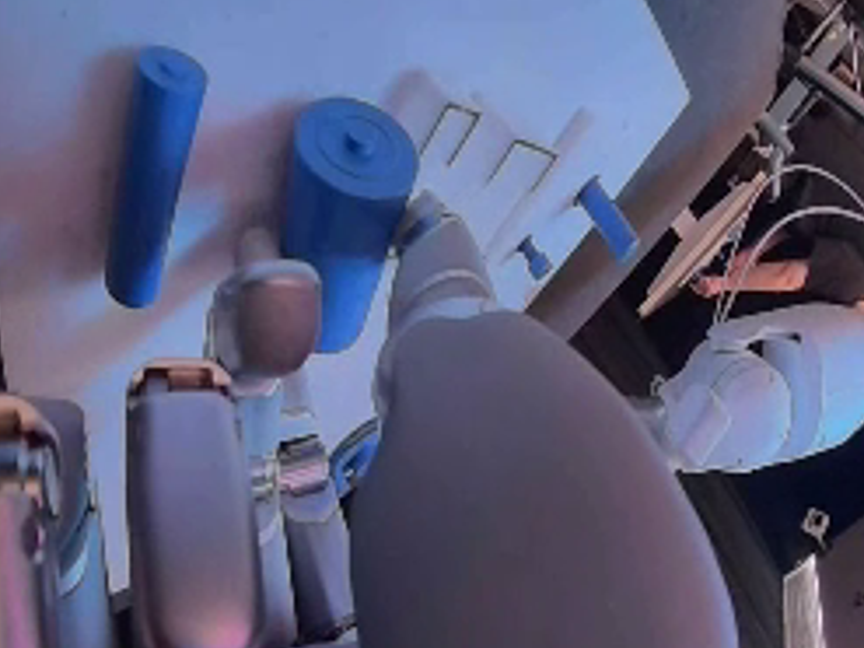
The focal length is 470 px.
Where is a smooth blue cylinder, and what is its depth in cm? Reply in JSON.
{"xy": [166, 103], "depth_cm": 7.7}
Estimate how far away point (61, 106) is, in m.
0.077
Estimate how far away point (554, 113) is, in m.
0.193
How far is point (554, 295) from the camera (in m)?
0.453
